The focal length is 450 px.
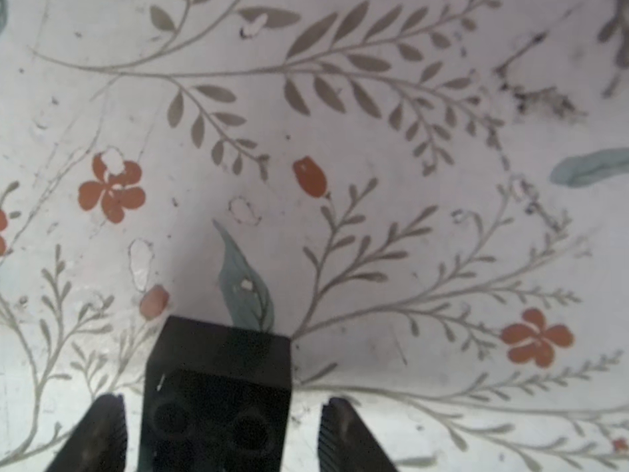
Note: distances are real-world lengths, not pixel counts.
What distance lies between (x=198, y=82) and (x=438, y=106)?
5.4cm

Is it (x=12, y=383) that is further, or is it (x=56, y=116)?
(x=12, y=383)

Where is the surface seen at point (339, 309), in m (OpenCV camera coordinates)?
(0.005, 0.016, 0.117)

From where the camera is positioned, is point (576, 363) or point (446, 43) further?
point (576, 363)

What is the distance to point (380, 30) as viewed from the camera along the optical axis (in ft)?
0.322

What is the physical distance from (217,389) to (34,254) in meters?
0.059

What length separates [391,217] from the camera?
111 mm

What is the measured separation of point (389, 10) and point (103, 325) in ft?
0.328

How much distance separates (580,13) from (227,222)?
86 mm

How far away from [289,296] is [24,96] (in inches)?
3.16

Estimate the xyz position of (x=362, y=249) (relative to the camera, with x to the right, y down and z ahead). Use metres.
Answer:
(0.010, 0.002, 0.113)

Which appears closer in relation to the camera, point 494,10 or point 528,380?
point 494,10

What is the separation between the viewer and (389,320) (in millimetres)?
118

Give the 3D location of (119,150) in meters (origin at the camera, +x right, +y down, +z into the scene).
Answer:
(-0.048, -0.019, 0.100)

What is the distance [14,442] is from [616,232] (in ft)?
0.531

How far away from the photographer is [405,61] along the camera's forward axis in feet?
0.330

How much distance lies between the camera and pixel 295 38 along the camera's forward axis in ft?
0.318

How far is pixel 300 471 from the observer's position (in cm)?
13.1

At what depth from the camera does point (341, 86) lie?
10.1 cm

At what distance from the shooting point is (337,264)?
11.3cm

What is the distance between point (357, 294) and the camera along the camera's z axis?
0.116 m
